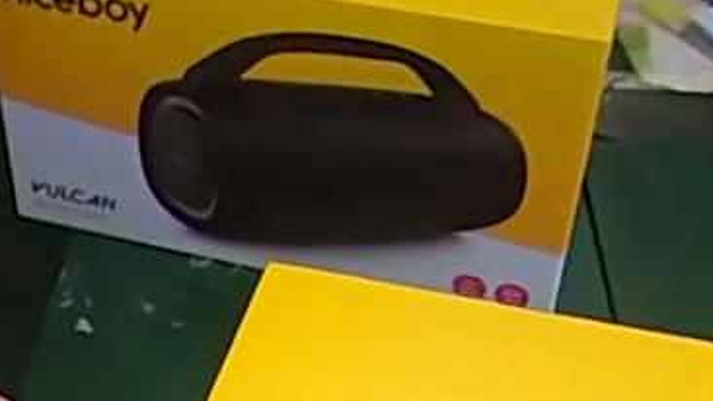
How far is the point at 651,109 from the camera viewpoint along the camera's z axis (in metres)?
1.167

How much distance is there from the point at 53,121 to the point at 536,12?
14.30 inches

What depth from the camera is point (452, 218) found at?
804mm

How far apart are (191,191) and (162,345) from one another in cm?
11.5

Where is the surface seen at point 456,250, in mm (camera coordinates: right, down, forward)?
(68, 34, 818)

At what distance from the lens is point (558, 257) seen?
801 millimetres

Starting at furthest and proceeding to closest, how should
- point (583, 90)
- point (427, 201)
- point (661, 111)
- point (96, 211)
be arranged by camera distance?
point (661, 111)
point (96, 211)
point (427, 201)
point (583, 90)

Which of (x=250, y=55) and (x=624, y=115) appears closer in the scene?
(x=250, y=55)

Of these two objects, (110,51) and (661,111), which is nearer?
(110,51)

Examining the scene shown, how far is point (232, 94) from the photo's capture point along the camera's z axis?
791 millimetres

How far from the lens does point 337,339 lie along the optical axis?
536 mm

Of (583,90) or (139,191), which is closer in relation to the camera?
(583,90)

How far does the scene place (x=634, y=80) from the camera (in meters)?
1.156

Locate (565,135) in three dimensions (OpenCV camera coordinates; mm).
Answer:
(129, -41, 745)

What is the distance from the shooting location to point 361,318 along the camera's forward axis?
0.523m

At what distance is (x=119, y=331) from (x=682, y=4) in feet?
2.327

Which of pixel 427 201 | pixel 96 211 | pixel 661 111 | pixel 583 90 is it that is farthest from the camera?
pixel 661 111

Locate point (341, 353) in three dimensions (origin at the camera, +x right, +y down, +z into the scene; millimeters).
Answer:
(-7, 70, 538)

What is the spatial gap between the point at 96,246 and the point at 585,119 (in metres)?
0.396

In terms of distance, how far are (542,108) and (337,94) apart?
12.9 cm

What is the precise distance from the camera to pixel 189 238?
88.6cm

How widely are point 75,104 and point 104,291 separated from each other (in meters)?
0.143

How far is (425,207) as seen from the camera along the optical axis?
80.5 centimetres
